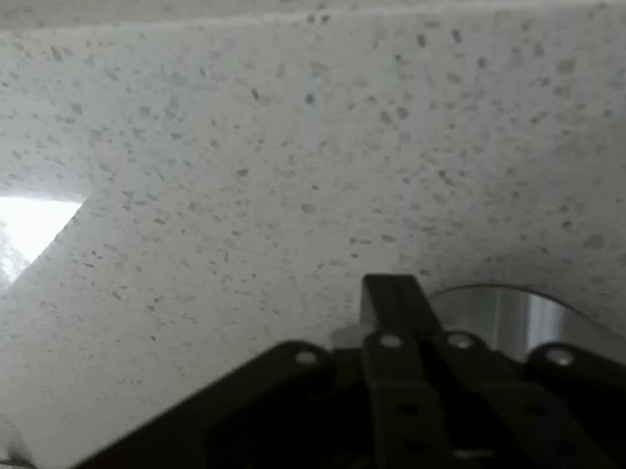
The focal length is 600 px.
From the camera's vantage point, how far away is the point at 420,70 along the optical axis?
0.495ft

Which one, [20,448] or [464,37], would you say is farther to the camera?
[20,448]

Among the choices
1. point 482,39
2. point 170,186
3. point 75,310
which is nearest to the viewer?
point 482,39

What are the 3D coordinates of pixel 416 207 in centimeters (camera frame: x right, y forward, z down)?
(3.0, 18.0, -0.8)

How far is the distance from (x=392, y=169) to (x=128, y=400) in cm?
23.7

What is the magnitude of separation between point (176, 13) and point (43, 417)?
0.33 metres

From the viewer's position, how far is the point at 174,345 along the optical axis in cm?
27.7

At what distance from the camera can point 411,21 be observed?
5.66 inches

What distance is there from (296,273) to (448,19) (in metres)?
0.10

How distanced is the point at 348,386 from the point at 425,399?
2.4 cm

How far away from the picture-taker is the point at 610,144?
0.491ft

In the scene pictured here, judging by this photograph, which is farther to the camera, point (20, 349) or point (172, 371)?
point (20, 349)

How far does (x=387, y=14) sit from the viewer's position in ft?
0.47

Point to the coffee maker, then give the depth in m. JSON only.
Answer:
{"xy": [527, 321], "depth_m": 0.177}

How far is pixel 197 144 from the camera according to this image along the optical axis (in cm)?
18.9

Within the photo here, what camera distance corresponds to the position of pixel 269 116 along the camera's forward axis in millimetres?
173

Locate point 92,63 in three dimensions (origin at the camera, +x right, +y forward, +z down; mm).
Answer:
(-67, 179, -52)

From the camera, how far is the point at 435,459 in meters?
0.09
